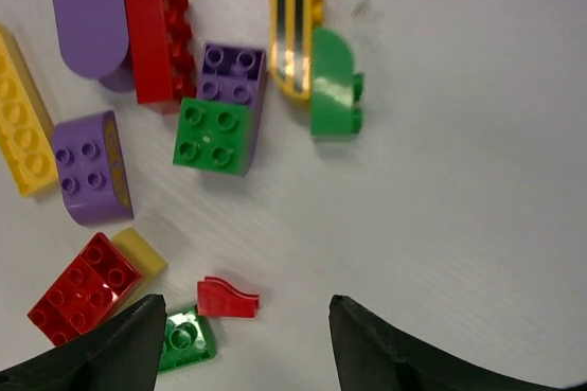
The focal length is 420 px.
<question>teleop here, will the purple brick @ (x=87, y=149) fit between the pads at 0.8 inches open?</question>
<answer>No.</answer>
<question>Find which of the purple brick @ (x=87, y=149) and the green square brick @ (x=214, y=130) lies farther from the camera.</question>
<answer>The purple brick.</answer>
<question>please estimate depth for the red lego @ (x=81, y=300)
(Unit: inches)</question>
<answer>8.3 inches.</answer>
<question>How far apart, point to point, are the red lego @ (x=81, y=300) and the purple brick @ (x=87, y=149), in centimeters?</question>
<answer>8.0 centimeters.</answer>
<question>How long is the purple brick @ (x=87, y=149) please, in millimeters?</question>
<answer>57 millimeters.</answer>
